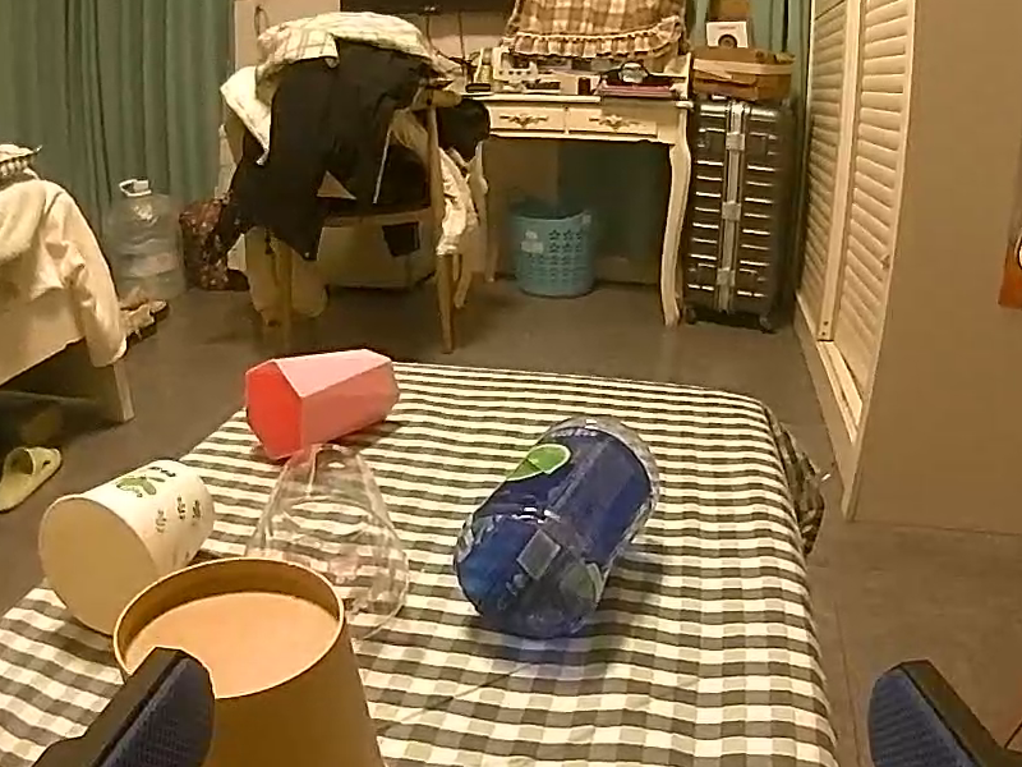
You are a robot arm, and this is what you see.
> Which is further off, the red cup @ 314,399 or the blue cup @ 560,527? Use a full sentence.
Of the red cup @ 314,399 and the blue cup @ 560,527, the one with the larger depth is the red cup.
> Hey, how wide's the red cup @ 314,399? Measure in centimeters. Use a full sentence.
The red cup @ 314,399 has a width of 6 cm.
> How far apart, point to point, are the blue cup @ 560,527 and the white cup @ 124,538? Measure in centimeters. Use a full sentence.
The Euclidean distance from the blue cup @ 560,527 to the white cup @ 124,538 measures 19 cm.
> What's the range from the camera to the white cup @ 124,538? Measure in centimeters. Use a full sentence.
Seen from the camera, the white cup @ 124,538 lies at a depth of 31 cm.
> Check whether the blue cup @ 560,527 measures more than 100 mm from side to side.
No
